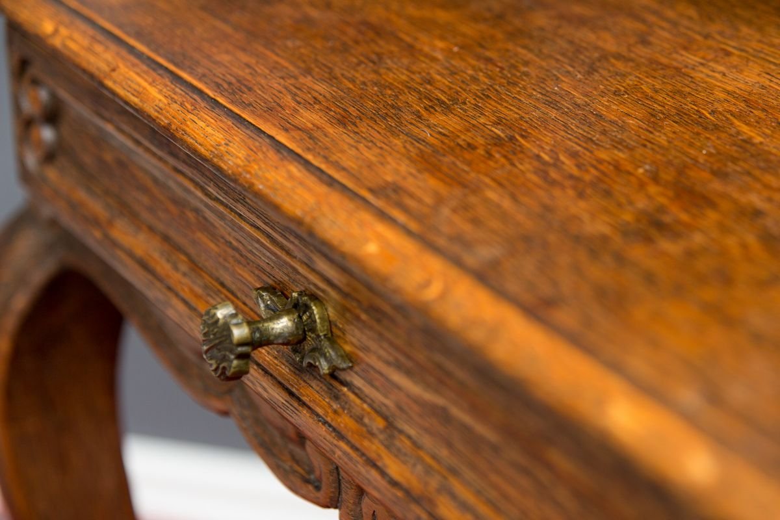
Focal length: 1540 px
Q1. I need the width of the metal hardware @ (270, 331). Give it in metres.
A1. 0.030 metres

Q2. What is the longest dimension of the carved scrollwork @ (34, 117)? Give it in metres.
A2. 0.048 metres

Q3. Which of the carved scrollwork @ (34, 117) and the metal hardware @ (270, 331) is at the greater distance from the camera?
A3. the carved scrollwork

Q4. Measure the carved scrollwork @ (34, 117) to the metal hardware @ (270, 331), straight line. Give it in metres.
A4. 0.236 metres

